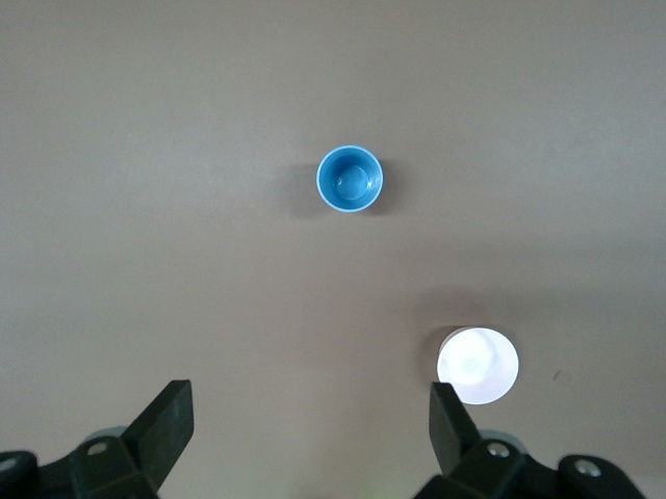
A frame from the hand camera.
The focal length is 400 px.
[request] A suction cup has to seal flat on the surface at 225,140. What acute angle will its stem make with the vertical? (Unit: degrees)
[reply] 0 degrees
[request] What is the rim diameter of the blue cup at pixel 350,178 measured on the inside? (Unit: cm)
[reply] 7.6 cm
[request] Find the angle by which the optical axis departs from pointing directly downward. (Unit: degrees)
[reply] 7 degrees
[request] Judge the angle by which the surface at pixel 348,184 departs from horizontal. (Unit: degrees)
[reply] 3 degrees
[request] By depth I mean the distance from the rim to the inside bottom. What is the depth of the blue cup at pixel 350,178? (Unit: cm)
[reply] 7.9 cm
